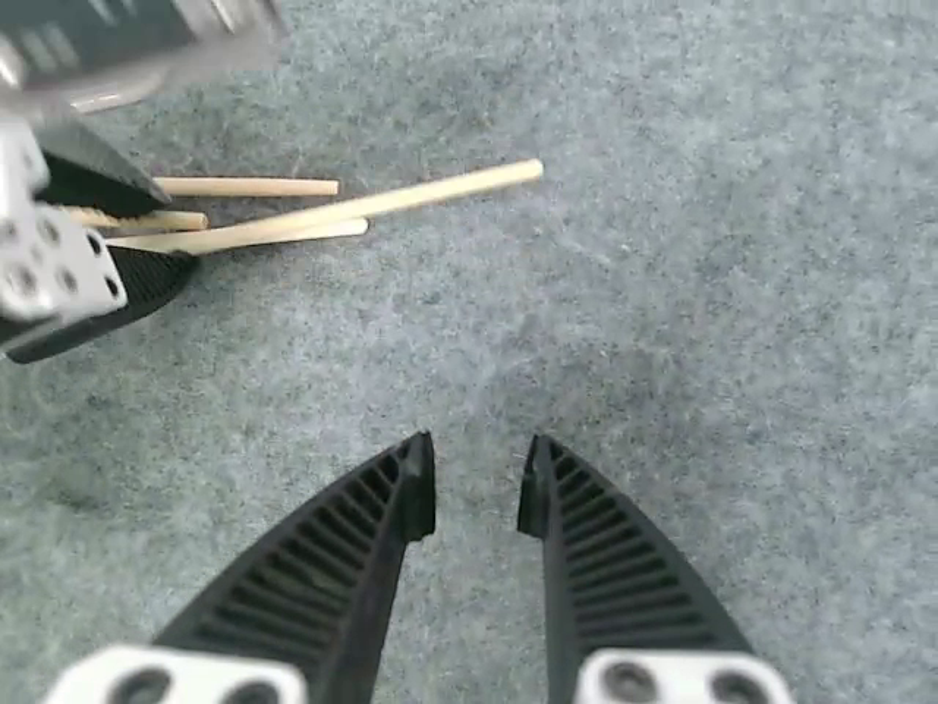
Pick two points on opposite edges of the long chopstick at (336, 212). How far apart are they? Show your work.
Actual size: about 12.2 cm
Edges: (162, 246), (542, 174)
Apparent size = sqrt((542 - 162)^2 + (246 - 174)^2) = 387 px
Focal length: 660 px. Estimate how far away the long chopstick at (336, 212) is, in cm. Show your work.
Distance = focal length * actual size / apparent size = 660 * 12.2 / 387 = 20.8 cm
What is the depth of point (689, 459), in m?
0.189
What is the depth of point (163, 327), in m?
0.208
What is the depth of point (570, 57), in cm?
22.8
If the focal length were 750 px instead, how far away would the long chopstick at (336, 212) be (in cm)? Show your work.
Distance = focal length * actual size / apparent size = 750 * 12.2 / 387 = 23.6 cm
